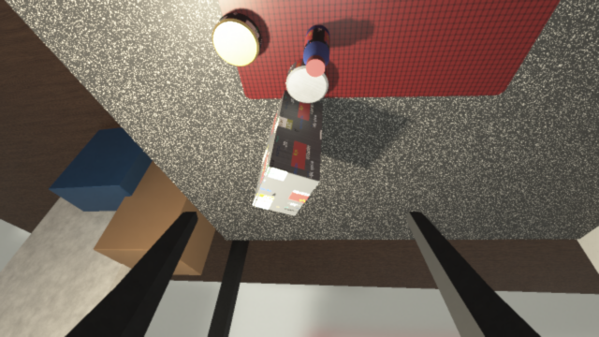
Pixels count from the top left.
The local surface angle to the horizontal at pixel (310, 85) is 0°.
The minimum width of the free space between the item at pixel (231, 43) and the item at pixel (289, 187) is 4 in.
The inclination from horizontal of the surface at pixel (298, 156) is 90°.
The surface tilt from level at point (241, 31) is 1°.
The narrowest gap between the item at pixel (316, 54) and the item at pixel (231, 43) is 3 in.
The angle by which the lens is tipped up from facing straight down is 51°.
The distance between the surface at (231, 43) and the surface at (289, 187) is 11 in.
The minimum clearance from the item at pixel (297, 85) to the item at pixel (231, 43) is 3 in.
